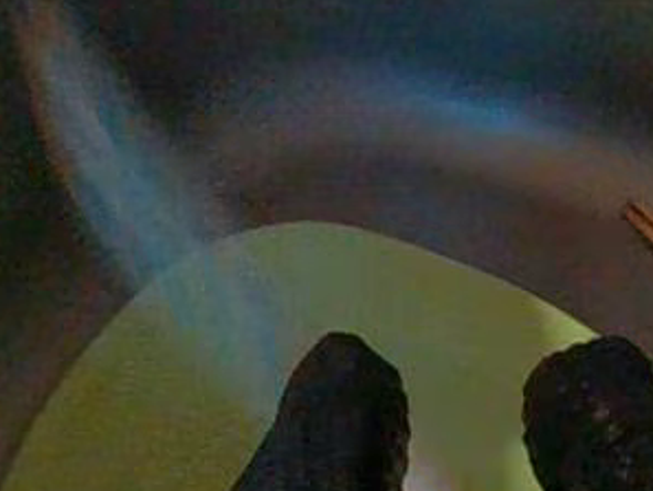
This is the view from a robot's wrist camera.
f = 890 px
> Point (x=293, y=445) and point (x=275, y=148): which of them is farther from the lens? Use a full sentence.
For point (x=293, y=445) versus point (x=275, y=148), the deeper object is point (x=275, y=148).
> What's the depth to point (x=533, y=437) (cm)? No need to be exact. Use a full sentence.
From the lens, point (x=533, y=437) is about 9 cm away.
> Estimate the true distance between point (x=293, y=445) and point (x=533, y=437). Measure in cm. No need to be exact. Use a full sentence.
Taking depth into account, point (x=293, y=445) and point (x=533, y=437) are 3 cm apart.
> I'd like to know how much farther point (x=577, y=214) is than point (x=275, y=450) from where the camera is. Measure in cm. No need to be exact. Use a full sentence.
Taking point (x=275, y=450) as the reference, point (x=577, y=214) is farther away by 27 cm.
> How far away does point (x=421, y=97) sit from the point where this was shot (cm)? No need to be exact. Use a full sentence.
From where the picture was taken, point (x=421, y=97) is about 35 cm away.
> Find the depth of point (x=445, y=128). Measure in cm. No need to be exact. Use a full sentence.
In camera coordinates, point (x=445, y=128) has a depth of 35 cm.
